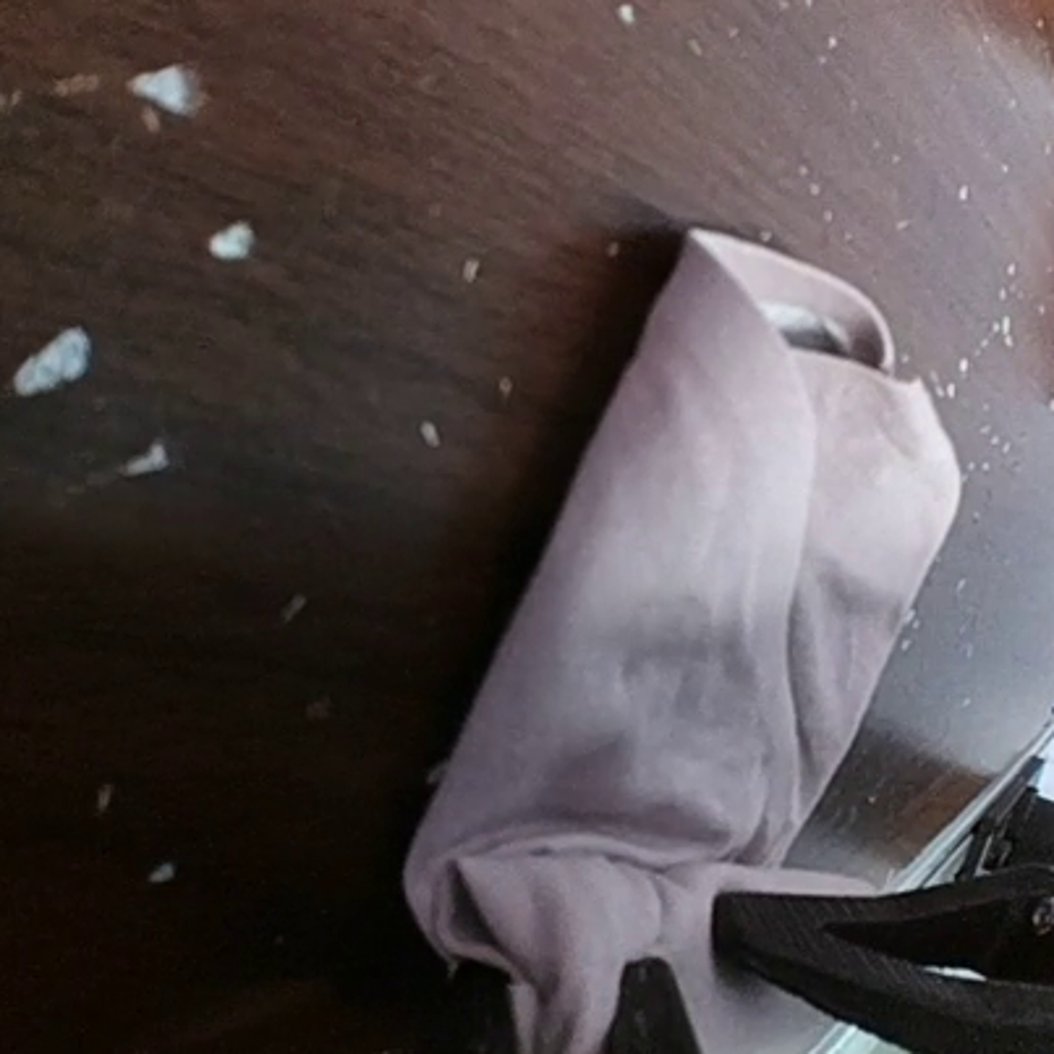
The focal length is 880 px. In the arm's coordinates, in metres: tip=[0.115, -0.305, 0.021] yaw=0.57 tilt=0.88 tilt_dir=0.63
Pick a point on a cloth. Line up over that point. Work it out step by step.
Cloth: at (759, 508)
Where the gripper would land: (476, 940)
Offset right in the picture: about 0.035 m
Offset up in the picture: about 0.050 m
Picture right, in the arm's axes = (cos(yaw), sin(yaw)) = (cos(0.57), sin(0.57)) = (0.842, 0.540)
Picture up, in the arm's axes = (-sin(yaw), cos(yaw)) = (-0.540, 0.842)
Move = offset right * picture right + offset up * picture up = 0.035 * (0.842, 0.540) + 0.050 * (-0.540, 0.842) = (0.002, 0.061) m
New position = tip + move = (0.115, -0.305) + (0.002, 0.061) = (0.117, -0.244) m
Length of the move = sqrt(0.002^2 + 0.061^2) = 0.061 m
Lined up before moving (within 0.02 m)? 0.061 >= 0.02, so no
